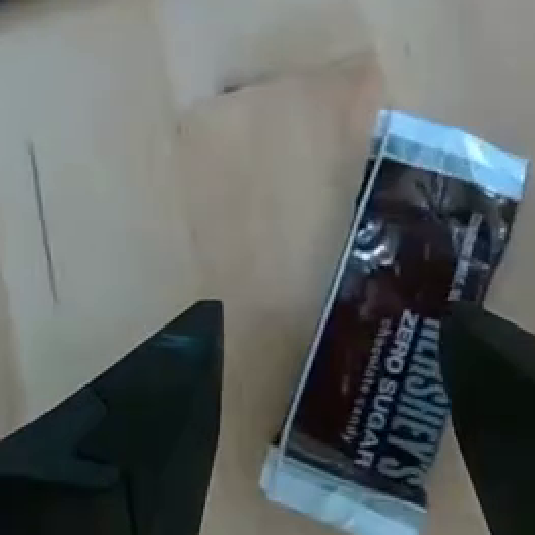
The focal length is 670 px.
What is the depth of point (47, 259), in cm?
14.1
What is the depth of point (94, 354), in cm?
13.7
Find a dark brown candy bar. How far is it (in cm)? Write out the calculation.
Position in the image: (350, 460)
Endpoints: (334, 524), (464, 132)
Size in pixels = sqrt((464 - 334)**2 + (524 - 132)**2) = 413 px
Actual size ~ 7.7 cm
Depth = focal length * actual size / size in pixels = 670 * 7.7 / 413 = 12.5 cm
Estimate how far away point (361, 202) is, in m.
0.126
